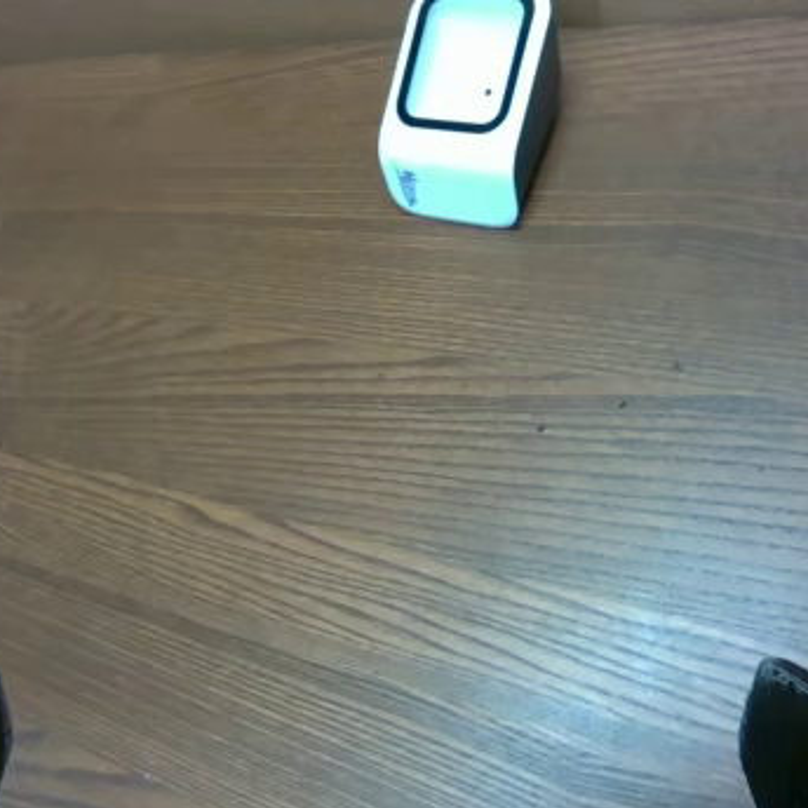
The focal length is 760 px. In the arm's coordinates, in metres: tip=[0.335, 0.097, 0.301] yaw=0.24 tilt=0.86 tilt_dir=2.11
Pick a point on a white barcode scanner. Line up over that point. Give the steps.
White barcode scanner: at (475, 92)
Where the gripper would land: (582, 718)
Error right in the image ~ -0.023 m
Error up in the image ~ 0.337 m
Image right, in the arm's axes = (cos(yaw), sin(yaw)) = (cos(0.24), sin(0.24)) = (0.971, 0.238)
Image up, in the arm's axes = (-sin(yaw), cos(yaw)) = (-0.238, 0.971)
Move = error right * image right + error up * image up = -0.023 * (0.971, 0.238) + 0.337 * (-0.238, 0.971) = (-0.103, 0.322) m
New position = tip + move = (0.335, 0.097) + (-0.103, 0.322) = (0.232, 0.419) m
Distance to move = sqrt((-0.103)**2 + 0.322**2) = 0.338 m
Lined up already (within 0.02 m)? 0.338 >= 0.02, so no
